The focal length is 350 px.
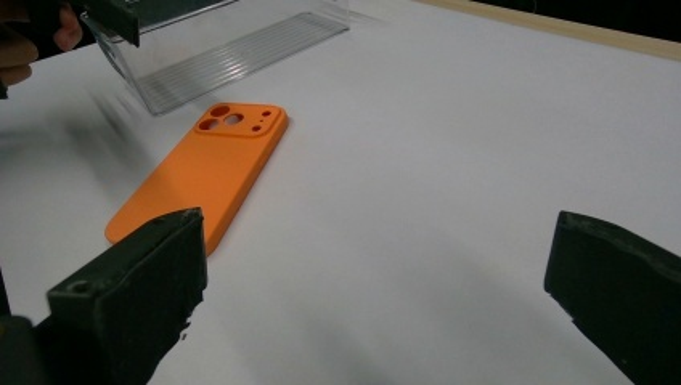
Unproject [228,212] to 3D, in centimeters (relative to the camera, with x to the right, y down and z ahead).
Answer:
(-7.2, 1.2, 22.6)

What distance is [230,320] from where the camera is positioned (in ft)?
0.598

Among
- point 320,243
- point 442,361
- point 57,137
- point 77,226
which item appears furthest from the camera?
point 57,137

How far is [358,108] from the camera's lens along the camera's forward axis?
0.305 metres

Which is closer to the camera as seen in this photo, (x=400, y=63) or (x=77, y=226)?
(x=77, y=226)

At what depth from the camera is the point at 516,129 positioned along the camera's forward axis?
10.43 inches

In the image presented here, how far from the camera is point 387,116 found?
29.3 cm

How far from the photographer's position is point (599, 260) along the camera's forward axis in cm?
7.2

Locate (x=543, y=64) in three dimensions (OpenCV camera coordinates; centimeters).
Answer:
(19.1, -12.1, 32.5)

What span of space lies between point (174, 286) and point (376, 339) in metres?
0.119

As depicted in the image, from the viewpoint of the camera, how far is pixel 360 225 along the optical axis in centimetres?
21.7

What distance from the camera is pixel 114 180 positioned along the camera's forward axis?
272 millimetres

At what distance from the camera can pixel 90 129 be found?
330 mm

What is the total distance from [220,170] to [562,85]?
0.956ft

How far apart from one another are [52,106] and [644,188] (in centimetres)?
52.8

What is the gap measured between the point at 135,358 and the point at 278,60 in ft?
1.218

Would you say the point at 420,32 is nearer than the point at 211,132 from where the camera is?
No

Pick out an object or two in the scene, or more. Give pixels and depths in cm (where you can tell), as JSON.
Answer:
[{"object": "orange phone case", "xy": [204, 169], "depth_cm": 25.3}, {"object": "clear plastic tray", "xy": [233, 52]}]
